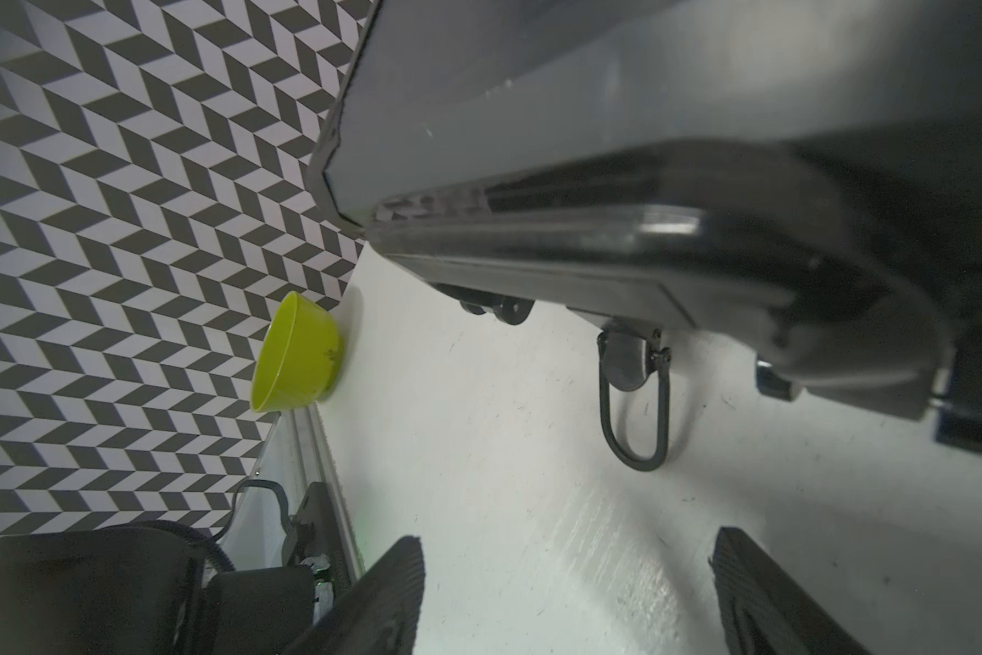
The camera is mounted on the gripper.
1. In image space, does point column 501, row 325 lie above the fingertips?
Yes.
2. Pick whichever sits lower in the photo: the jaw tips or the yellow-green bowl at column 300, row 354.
In the photo, the jaw tips appear lower than the yellow-green bowl at column 300, row 354.
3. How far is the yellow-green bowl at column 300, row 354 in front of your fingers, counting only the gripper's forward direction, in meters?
That'd be 0.230 meters.
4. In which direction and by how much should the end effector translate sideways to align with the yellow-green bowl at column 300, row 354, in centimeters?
It comes to 21.5 centimeters to the left.
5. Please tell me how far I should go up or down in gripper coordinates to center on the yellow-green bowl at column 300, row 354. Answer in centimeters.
It's 7.8 centimeters down.
